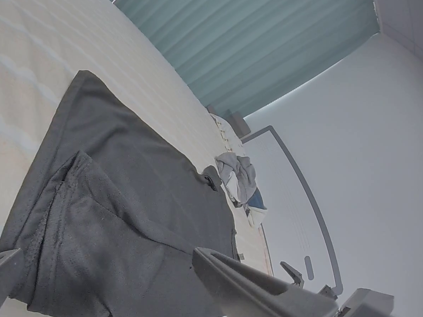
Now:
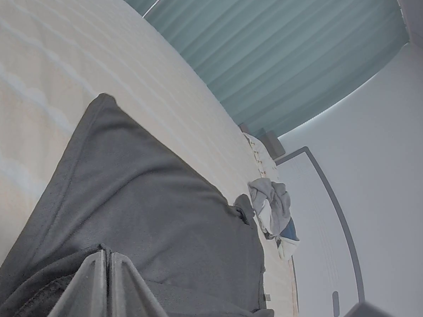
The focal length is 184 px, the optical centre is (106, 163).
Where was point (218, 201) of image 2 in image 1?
[188, 168]
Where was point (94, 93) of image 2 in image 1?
[75, 72]
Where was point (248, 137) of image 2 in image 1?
[215, 118]
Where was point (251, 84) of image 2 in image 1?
[218, 68]
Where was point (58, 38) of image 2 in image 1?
[39, 23]
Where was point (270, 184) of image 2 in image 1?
[236, 158]
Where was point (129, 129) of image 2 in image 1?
[106, 98]
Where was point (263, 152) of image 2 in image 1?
[230, 131]
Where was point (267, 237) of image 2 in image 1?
[235, 205]
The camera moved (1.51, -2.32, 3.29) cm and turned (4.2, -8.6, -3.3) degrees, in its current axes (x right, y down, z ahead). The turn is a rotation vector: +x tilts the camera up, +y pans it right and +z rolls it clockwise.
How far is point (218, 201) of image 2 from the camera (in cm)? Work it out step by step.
In image 1: (188, 168)
Lens distortion: too large to triangulate
Estimated depth ≈ 31.6 cm
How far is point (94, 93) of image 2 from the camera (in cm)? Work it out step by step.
In image 1: (75, 72)
Lens distortion: too large to triangulate
Estimated depth ≈ 23.3 cm
